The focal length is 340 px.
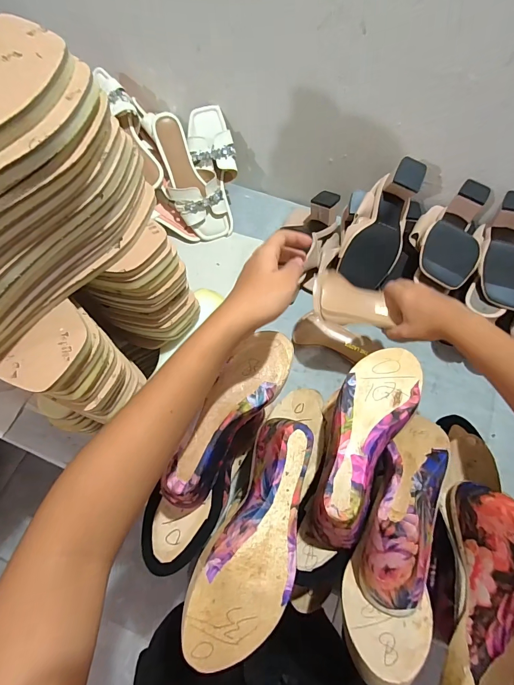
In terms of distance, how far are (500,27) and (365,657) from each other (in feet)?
2.364

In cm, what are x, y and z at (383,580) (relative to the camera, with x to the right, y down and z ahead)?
(11.6, 21.8, 31.1)

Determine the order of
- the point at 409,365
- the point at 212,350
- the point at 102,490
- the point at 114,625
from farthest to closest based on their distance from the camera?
the point at 114,625
the point at 409,365
the point at 212,350
the point at 102,490

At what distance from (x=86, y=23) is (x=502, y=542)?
1001 mm

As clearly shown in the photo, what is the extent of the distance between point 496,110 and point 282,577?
692 millimetres

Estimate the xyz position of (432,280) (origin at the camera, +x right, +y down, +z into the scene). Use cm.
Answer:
(27.8, -9.8, 53.9)

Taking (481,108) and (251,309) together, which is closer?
(251,309)

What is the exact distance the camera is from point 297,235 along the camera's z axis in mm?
351

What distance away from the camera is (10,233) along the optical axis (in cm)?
21.6

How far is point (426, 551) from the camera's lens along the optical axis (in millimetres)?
333

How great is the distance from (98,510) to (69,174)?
0.226m

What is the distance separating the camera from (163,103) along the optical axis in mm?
724

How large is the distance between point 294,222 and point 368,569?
2.157ft

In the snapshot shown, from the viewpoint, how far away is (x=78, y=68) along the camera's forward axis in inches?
9.08

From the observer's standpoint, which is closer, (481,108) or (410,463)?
(410,463)

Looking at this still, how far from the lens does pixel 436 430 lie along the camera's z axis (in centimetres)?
42.7

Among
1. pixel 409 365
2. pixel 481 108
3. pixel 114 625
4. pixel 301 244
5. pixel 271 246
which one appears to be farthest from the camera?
pixel 114 625

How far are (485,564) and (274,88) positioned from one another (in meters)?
0.759

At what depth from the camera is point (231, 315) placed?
288 mm

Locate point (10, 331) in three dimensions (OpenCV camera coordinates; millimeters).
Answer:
(-188, -8, 260)

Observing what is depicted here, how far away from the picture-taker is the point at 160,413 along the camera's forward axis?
0.852 feet

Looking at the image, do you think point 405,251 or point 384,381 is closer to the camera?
point 384,381

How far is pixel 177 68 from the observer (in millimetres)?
653
